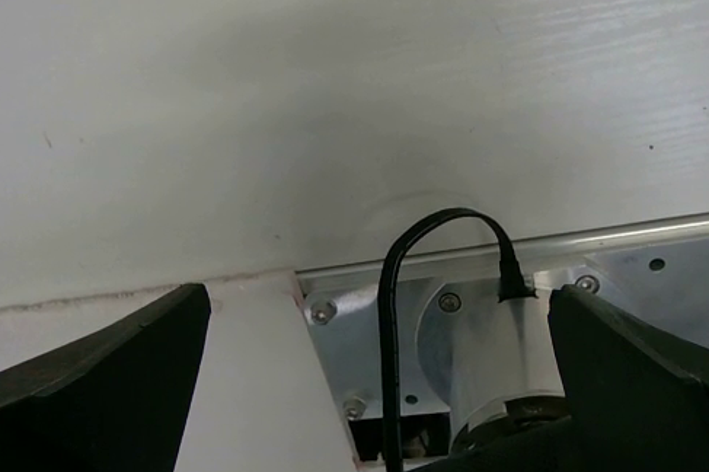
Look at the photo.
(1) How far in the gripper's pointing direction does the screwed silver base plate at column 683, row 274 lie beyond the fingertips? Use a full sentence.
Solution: Along where the gripper points, the separation between its tips and the screwed silver base plate at column 683, row 274 is 45 mm.
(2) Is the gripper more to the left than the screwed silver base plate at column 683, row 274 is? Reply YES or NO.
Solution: YES.
